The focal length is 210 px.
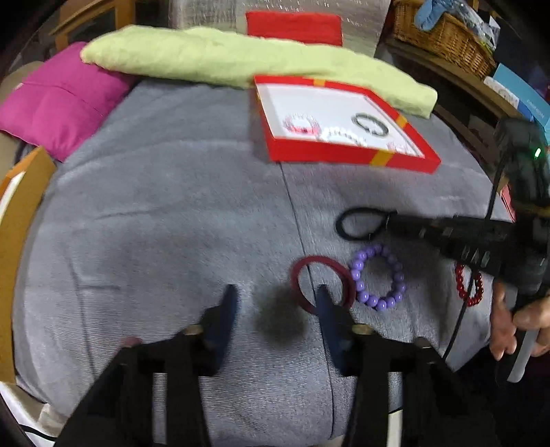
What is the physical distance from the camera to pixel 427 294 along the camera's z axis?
0.156 meters

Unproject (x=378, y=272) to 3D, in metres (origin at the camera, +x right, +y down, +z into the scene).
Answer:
(0.089, 0.031, 0.164)

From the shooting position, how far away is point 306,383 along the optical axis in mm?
121

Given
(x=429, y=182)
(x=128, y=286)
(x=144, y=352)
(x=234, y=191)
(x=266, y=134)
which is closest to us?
(x=144, y=352)

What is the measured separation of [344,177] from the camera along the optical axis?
8.60 inches

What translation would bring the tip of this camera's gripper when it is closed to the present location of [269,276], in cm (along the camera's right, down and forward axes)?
(-0.4, -0.6, 2.2)

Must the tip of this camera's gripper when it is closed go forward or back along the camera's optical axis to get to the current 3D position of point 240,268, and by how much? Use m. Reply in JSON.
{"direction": "forward", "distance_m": 0.023}

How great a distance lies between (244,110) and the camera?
0.287 m

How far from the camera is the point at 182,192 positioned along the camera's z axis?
0.609ft

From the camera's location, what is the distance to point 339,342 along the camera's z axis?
7.2 cm

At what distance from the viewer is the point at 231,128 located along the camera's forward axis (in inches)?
10.01

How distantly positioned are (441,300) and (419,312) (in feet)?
0.123

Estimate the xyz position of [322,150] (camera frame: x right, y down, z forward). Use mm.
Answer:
(52, -93, 211)

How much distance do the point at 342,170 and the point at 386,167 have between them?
0.240 ft

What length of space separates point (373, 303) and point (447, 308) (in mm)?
99

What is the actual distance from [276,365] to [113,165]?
284 millimetres

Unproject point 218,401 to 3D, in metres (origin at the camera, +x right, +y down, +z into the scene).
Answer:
(-0.039, 0.115, 0.109)

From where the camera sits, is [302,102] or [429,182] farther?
[302,102]

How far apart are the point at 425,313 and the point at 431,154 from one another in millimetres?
257

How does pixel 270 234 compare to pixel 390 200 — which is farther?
pixel 390 200

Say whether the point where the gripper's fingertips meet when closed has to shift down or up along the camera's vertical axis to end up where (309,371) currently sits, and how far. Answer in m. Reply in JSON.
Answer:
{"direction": "down", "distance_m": 0.060}

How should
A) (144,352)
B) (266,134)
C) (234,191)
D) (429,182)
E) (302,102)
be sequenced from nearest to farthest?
(144,352) → (234,191) → (266,134) → (429,182) → (302,102)

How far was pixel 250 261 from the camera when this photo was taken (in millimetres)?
157

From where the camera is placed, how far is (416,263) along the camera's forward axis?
0.170 metres

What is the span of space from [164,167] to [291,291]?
0.609ft

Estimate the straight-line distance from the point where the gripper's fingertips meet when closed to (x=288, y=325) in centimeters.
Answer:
3.0
